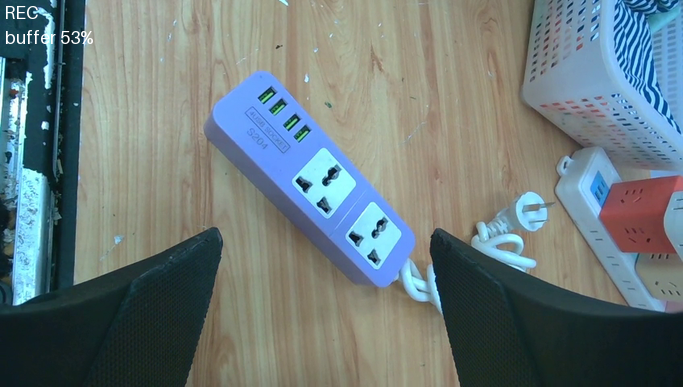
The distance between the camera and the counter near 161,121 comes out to 20.7cm.
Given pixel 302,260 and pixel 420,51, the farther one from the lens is pixel 420,51.
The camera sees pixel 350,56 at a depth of 28.3cm.
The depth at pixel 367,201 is 23.3cm.
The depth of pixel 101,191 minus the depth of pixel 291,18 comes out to -7.3cm.
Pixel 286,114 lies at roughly 21.4cm from the camera.
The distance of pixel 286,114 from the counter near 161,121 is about 7.5cm.
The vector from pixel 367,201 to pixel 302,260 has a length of 6.0cm.
